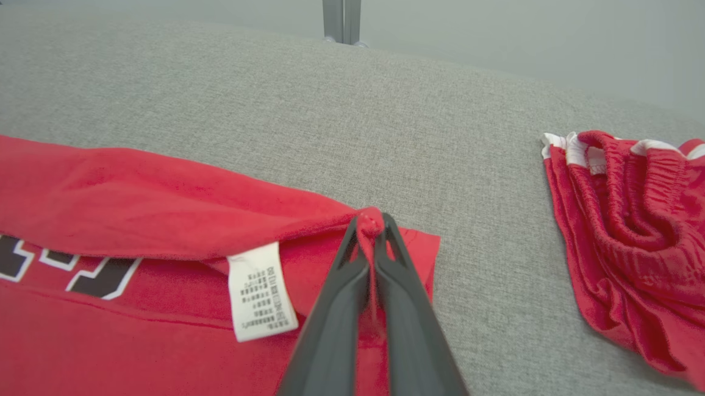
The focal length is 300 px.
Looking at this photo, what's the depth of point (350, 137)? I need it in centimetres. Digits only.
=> 21.8
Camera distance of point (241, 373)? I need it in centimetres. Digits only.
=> 12.3
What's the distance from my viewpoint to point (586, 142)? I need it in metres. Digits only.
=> 0.193
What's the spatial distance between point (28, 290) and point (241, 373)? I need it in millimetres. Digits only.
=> 114
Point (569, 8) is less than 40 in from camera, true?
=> Yes
